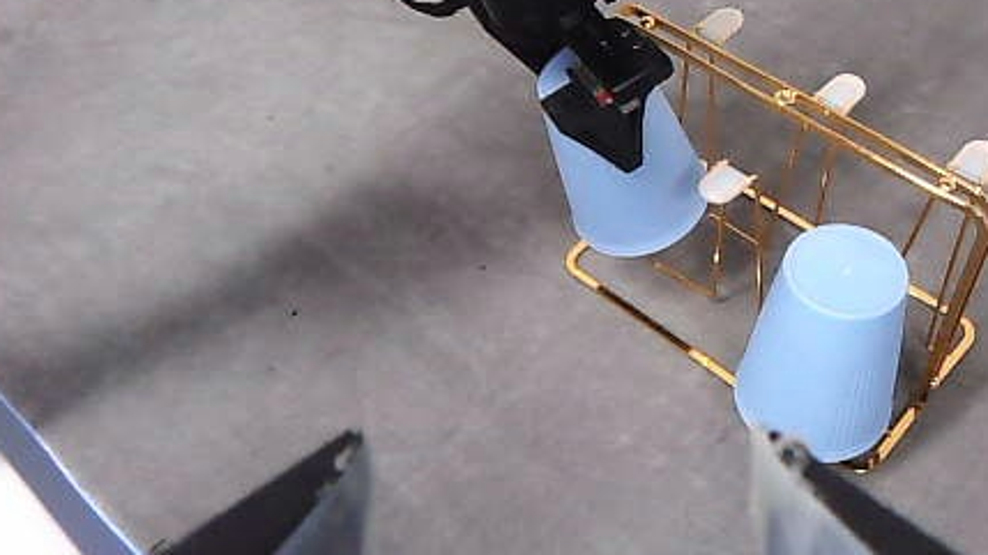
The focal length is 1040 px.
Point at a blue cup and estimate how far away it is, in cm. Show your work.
Location: (818, 369)
Endpoints: (760, 311), (897, 365)
Span in pixels = √((897 − 760)² + (365 − 311)²) = 147 px
Actual span ≈ 6.8 cm
Distance = focal length × actual span / span in pixels = 1040 × 6.8 / 147 = 48.1 cm
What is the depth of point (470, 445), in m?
0.59
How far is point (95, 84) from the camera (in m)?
0.78
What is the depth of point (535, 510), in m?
0.56
